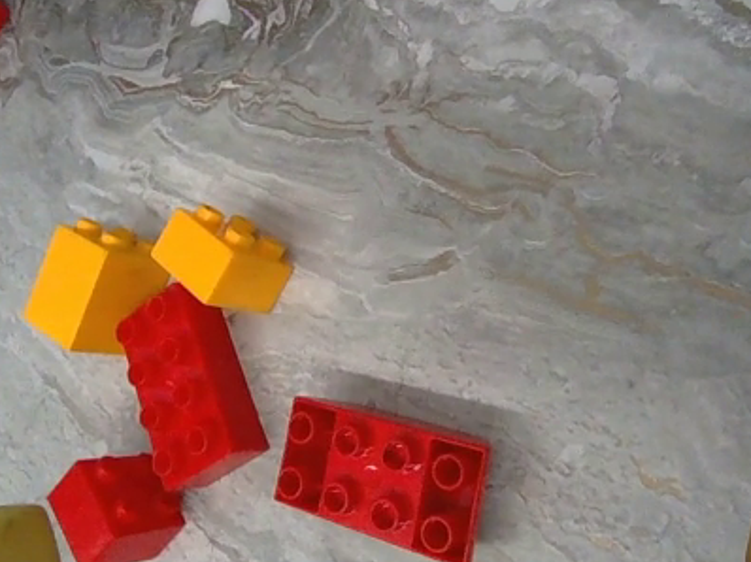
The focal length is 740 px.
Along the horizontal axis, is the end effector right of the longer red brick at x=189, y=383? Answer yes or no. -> yes
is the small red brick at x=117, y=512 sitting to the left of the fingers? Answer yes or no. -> yes
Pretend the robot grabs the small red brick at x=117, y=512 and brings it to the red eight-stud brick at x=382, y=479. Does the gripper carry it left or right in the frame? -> right
